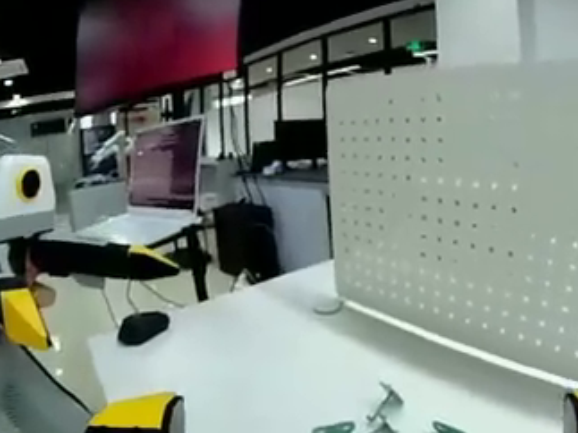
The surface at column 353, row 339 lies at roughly 52.9 centimeters from the camera.
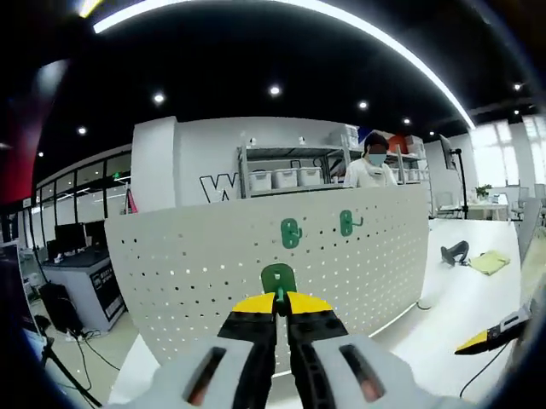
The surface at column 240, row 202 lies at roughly 24.2 centimeters from the camera.
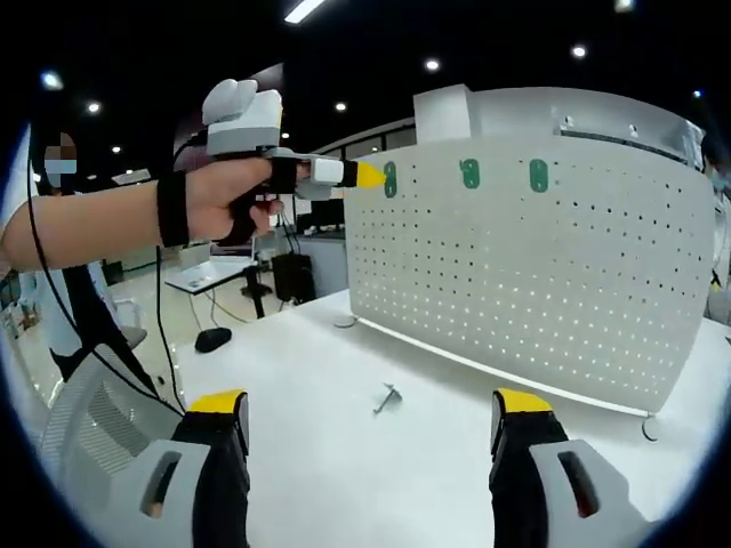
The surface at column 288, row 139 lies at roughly 429.0 centimeters from the camera.
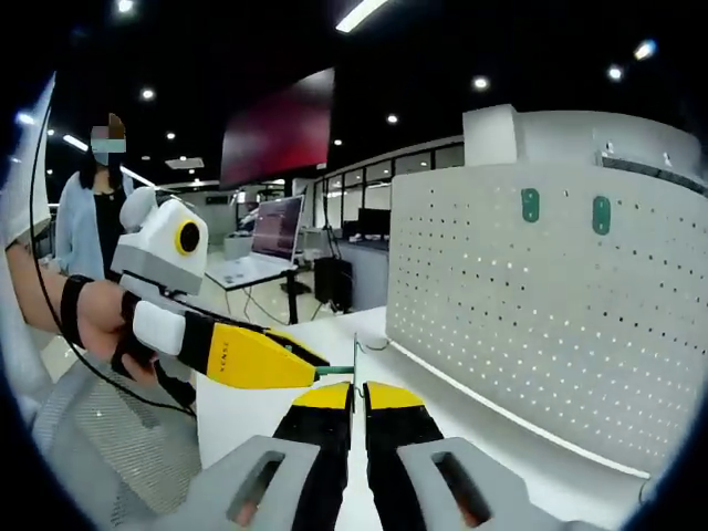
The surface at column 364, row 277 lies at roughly 251.8 centimeters from the camera.
